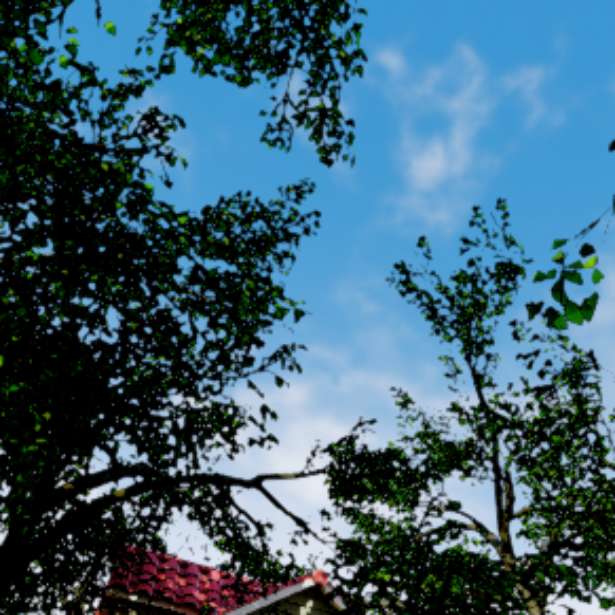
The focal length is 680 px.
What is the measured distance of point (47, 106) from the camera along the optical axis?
6.52 m

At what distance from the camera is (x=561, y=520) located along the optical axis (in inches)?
1350

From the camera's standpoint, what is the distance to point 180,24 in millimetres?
18766

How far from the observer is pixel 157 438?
8.70m

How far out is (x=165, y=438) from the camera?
29.6ft

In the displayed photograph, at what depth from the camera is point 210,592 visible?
46.8 ft

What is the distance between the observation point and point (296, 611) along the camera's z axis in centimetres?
1402

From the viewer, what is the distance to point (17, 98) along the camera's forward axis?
1369 cm

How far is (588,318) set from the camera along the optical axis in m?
7.25
